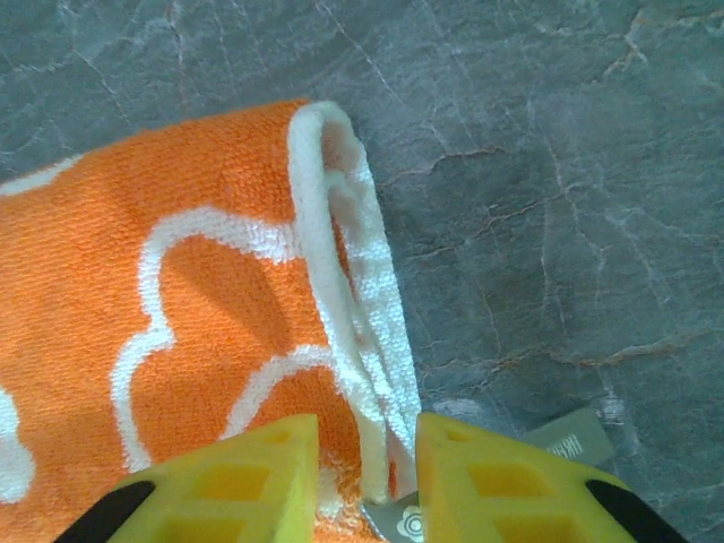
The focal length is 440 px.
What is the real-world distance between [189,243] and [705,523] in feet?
0.458

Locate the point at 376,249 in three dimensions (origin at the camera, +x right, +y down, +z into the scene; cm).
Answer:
(0.2, -0.4, 10.5)

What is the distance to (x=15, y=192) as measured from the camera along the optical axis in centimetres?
11.2

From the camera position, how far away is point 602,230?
99 mm

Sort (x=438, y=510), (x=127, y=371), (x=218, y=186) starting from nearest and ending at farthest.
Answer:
(x=438, y=510) → (x=218, y=186) → (x=127, y=371)

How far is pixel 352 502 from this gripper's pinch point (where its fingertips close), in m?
0.016

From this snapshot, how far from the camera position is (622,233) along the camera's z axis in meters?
0.098

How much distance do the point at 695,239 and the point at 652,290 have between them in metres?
0.014

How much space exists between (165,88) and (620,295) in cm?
12.6

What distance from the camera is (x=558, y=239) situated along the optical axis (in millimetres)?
102

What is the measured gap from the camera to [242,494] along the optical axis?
72 millimetres

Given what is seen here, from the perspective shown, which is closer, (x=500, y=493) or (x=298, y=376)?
(x=500, y=493)

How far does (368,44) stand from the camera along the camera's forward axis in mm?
103

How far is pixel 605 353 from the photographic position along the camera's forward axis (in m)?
0.104

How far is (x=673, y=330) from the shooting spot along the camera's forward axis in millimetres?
100

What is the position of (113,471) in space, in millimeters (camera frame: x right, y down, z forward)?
(-71, 57, 122)

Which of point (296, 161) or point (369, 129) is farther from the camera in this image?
point (369, 129)

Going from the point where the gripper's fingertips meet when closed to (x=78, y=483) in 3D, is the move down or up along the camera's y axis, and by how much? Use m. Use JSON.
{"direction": "down", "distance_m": 0.026}

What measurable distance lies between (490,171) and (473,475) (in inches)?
2.57

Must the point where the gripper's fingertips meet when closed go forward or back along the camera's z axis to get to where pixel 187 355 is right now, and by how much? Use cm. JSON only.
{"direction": "forward", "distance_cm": 1.9}

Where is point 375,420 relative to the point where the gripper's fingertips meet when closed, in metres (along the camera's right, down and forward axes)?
(0.001, -0.004, -0.003)

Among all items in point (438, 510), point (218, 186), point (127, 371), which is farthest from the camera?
point (127, 371)

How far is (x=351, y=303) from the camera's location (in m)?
0.095

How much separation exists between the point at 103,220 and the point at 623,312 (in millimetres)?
123

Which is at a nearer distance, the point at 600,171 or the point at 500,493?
the point at 500,493

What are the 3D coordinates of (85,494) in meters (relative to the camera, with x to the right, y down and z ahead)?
(-0.080, 0.064, 0.124)

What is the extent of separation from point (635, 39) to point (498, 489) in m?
0.092
